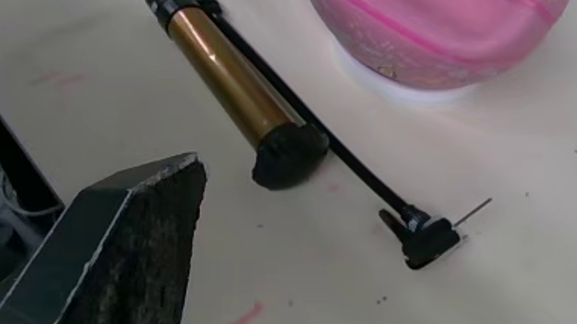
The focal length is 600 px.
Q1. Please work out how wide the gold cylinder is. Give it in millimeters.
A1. 27

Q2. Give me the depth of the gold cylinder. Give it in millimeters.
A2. 351

